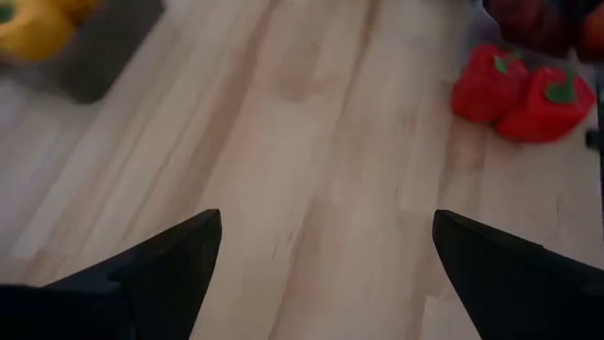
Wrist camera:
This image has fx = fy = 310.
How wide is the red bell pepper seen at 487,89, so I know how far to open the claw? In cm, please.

about 6 centimeters

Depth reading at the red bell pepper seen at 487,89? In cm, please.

about 33 centimeters

